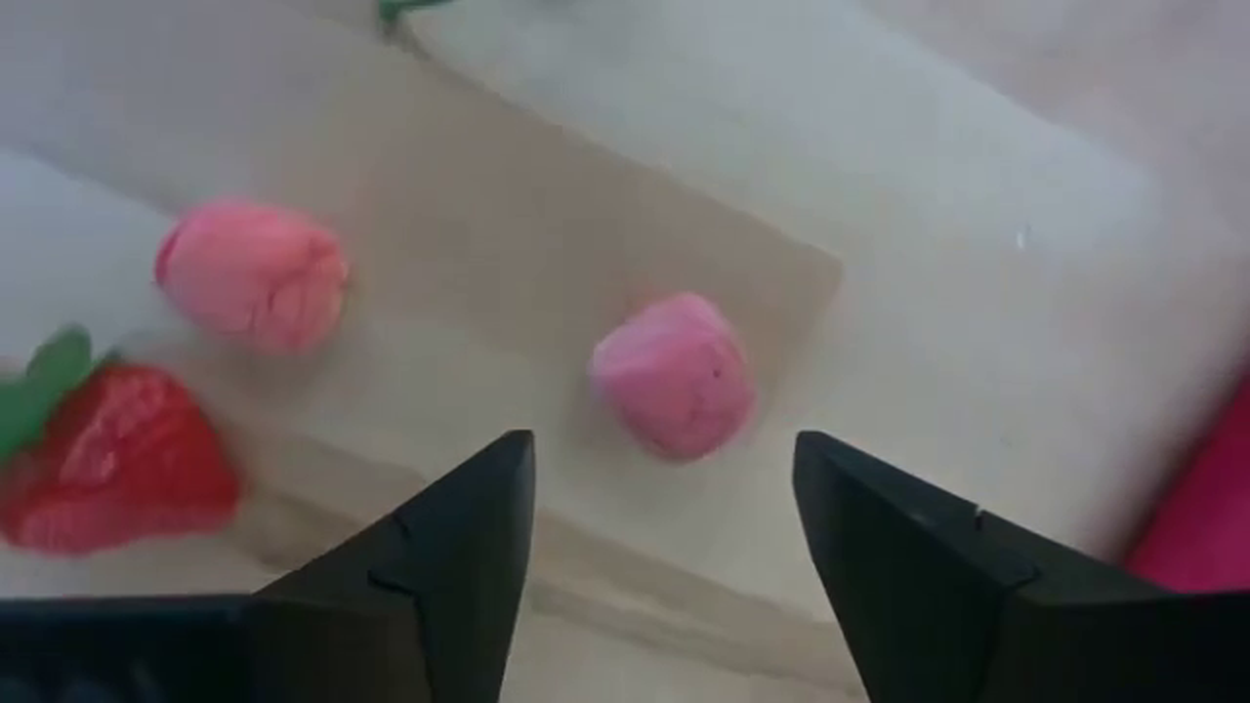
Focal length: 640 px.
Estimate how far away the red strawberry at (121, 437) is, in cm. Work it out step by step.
Real size: about 3.2 cm
Edge pixels: (121, 362), (121, 543)
Size in the image = 543 - 362 = 181 px
Depth = focal length * real size / size in the image = 640 * 3.2 / 181 = 11.3 cm
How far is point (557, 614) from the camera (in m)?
0.14
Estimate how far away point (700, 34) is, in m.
0.12
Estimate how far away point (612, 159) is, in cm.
12.4
